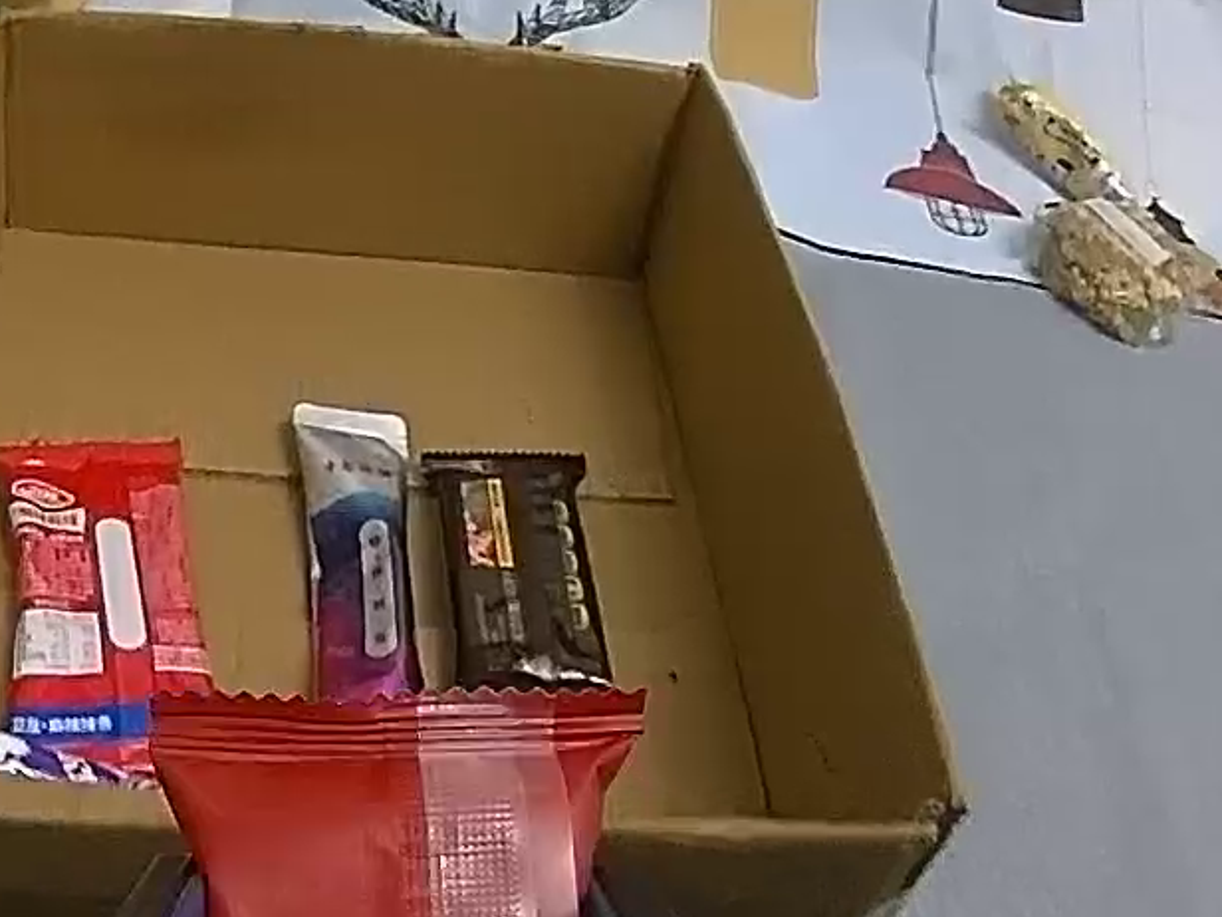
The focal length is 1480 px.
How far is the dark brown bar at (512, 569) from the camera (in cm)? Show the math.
True size ~ 4.7 cm
Endpoints: (441, 579), (589, 560)
Size in the image = sqrt((589 - 441)**2 + (579 - 560)**2) = 149 px
Distance = focal length * true size / size in the image = 1480 * 4.7 / 149 = 46.7 cm
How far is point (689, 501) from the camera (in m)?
0.51
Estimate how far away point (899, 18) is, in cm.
75.6
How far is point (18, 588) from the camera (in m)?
0.44
